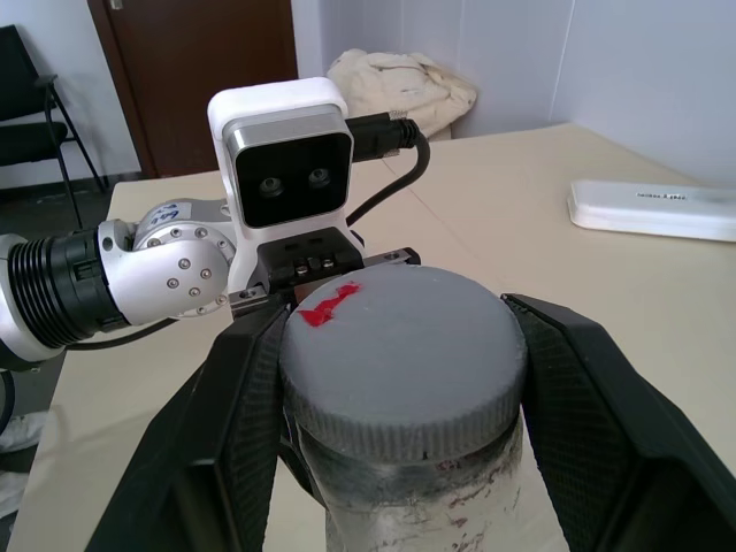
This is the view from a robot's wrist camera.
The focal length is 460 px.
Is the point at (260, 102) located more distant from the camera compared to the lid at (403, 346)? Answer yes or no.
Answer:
Yes.
